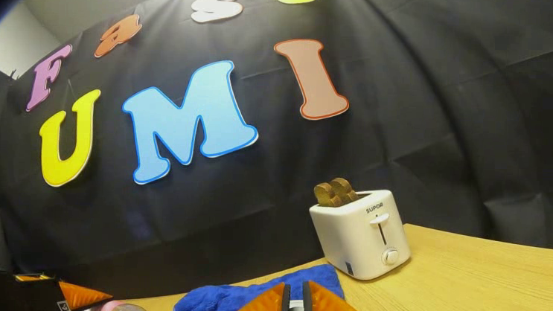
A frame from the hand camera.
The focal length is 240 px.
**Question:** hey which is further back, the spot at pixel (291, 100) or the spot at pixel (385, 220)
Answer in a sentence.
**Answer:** That's the spot at pixel (291, 100).

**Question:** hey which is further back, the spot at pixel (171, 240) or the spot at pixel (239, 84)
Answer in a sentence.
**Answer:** That's the spot at pixel (239, 84).

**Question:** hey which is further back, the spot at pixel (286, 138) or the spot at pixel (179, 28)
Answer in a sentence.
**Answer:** That's the spot at pixel (179, 28).

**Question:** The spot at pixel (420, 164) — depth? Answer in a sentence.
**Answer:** The camera is 50 centimeters from the spot at pixel (420, 164).

